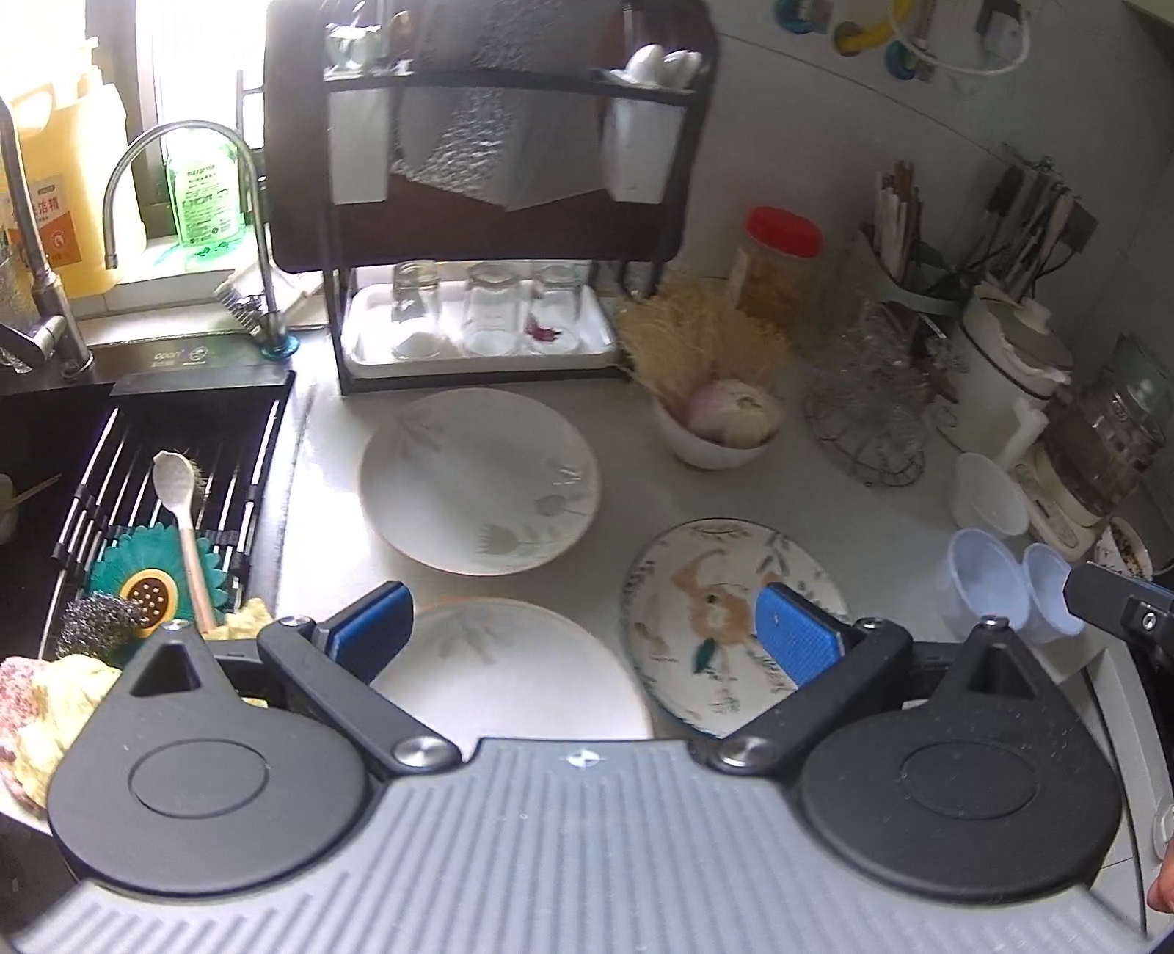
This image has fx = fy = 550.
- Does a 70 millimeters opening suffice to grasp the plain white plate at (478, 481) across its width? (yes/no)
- no
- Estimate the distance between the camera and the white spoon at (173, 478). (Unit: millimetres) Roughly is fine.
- 432 millimeters
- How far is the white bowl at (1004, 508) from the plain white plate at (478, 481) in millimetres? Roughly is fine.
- 596 millimeters
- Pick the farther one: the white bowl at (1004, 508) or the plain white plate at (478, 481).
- the white bowl
